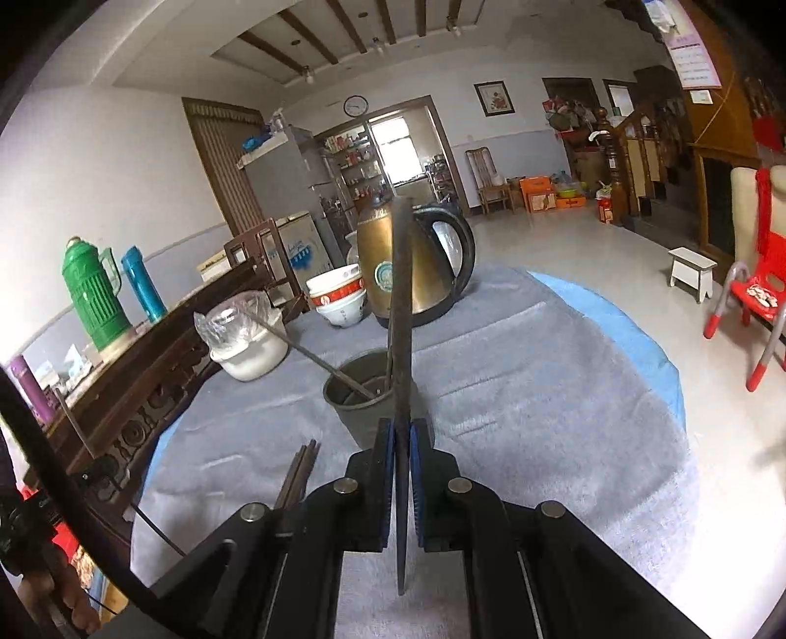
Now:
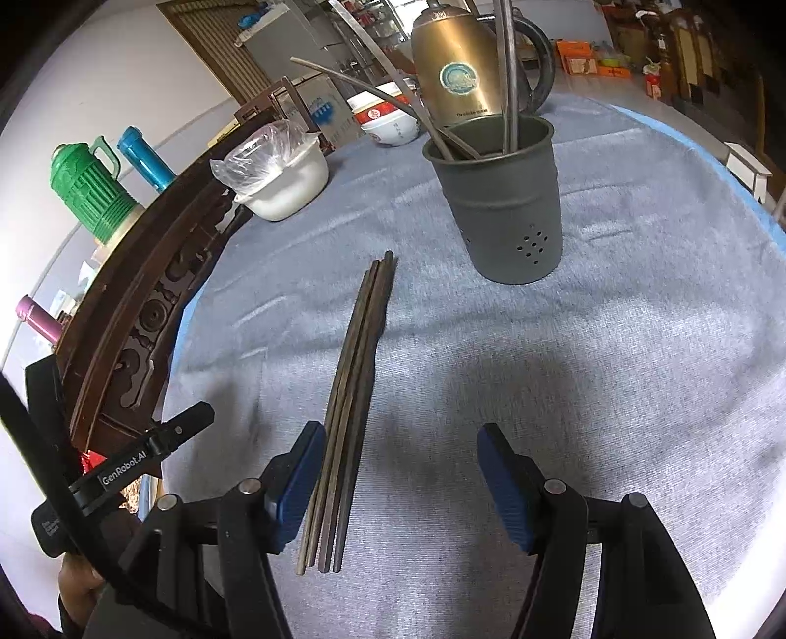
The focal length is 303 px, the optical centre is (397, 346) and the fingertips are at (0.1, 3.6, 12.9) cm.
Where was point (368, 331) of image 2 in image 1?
[292, 497]
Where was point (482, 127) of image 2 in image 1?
[370, 360]
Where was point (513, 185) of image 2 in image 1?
[377, 419]
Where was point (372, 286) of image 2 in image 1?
[298, 465]
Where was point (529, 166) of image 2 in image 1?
[385, 409]
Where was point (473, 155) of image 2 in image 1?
[359, 388]
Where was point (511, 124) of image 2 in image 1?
[391, 361]
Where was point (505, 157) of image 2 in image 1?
[368, 404]
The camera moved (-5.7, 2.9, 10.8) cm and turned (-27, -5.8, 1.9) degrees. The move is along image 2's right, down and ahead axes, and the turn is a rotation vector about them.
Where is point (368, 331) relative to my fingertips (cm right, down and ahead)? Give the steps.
In image 1: (292, 497)
Lens distortion: too large to triangulate
Depth ≈ 22.7 cm
Right of the camera = (x - centre x) * depth / focal length = (368 - 397) * 22.7 / 303 = -2.2 cm
Down from the camera = (y - centre y) * depth / focal length = (331 - 346) * 22.7 / 303 = -1.1 cm
From the fingertips = (right, down, depth) - fingertips = (-2.2, -1.1, 22.7) - (0.1, 3.6, 12.9) = (-2.3, -4.7, 9.8) cm
Between the fingers? no
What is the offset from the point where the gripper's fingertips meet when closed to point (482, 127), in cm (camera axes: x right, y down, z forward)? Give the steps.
In image 1: (370, 360)
Lens distortion: too large to triangulate
Depth ≈ 16.2 cm
Right of the camera ≈ 5.8 cm
Down from the camera ≈ -15.1 cm
From the fingertips = (right, down, depth) - fingertips = (5.8, -15.1, 16.2) - (0.1, 3.6, 12.9) = (5.7, -18.7, 3.3) cm
Between the fingers? no
